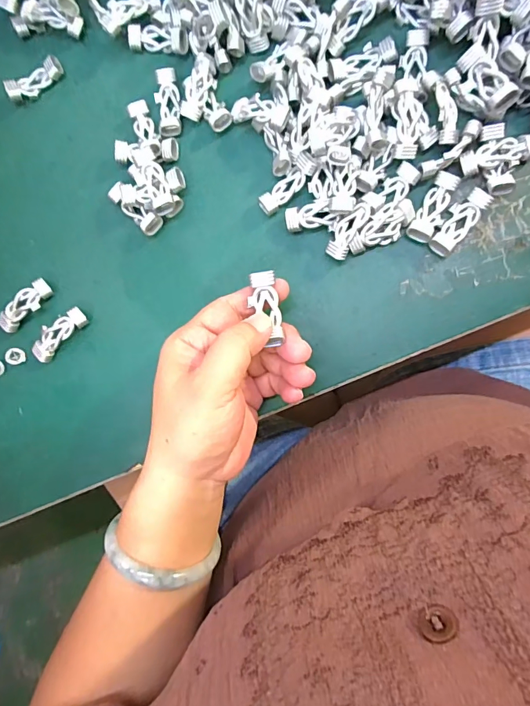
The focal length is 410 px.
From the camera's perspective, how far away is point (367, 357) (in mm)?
271

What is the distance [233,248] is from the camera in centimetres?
28.7

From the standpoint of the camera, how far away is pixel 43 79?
31.2 centimetres

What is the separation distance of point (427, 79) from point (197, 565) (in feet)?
1.063

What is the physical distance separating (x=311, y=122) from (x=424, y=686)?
28.4cm

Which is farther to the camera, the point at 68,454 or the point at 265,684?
the point at 68,454

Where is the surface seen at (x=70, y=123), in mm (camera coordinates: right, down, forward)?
(-146, -172, 311)

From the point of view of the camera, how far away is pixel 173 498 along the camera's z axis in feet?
0.721

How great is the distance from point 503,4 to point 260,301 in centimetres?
22.6

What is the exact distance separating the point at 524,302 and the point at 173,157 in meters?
0.253

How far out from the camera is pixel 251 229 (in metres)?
0.286

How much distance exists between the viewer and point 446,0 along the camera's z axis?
247 mm

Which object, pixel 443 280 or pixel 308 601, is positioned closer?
pixel 308 601

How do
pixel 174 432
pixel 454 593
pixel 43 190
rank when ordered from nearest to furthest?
pixel 454 593, pixel 174 432, pixel 43 190

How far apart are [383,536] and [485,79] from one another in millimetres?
270

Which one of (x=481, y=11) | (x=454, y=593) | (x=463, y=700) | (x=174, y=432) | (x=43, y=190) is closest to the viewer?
(x=463, y=700)

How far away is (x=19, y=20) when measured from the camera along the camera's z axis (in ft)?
1.015

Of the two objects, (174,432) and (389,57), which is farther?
(389,57)

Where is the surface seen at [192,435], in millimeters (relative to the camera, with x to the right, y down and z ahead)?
(-36, 42, 208)

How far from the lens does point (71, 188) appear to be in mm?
309

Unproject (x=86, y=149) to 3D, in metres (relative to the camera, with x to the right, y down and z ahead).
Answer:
(-0.132, -0.151, 0.307)

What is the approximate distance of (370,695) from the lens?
13.1 centimetres

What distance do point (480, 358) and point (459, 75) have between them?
231 millimetres
